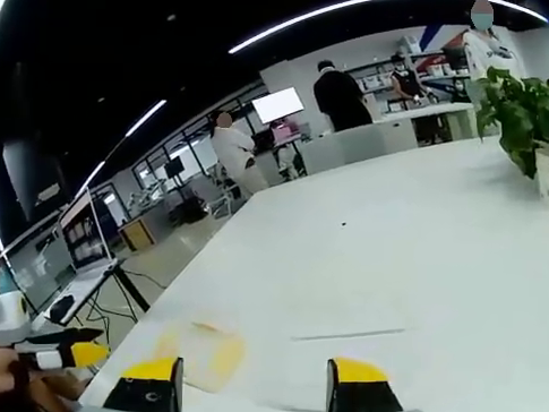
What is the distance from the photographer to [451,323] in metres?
0.208

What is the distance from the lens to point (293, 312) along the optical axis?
350 millimetres

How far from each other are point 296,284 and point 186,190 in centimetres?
454.5

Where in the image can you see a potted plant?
[540,121]

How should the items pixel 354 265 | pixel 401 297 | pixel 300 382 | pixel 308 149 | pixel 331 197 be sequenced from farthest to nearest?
pixel 308 149 > pixel 331 197 > pixel 354 265 > pixel 401 297 > pixel 300 382

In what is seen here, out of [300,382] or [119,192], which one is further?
[119,192]

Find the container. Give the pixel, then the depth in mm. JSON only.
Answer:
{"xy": [200, 355], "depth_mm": 320}

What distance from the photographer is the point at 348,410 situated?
54 millimetres

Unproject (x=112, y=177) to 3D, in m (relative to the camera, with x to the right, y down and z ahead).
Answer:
(-3.866, -0.858, 4.804)

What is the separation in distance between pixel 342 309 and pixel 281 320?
99 millimetres

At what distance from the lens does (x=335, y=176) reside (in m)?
0.992

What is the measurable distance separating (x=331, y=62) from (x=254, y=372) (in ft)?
7.677

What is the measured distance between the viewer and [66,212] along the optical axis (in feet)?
1.990

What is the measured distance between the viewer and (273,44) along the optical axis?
3531 millimetres

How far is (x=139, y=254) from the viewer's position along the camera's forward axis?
4.030 meters

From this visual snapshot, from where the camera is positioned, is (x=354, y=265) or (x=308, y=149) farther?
(x=308, y=149)

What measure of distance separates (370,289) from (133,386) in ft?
1.134

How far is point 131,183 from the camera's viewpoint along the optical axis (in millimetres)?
4929

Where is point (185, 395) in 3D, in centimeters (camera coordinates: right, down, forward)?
(-12.6, 27.1, 24.5)
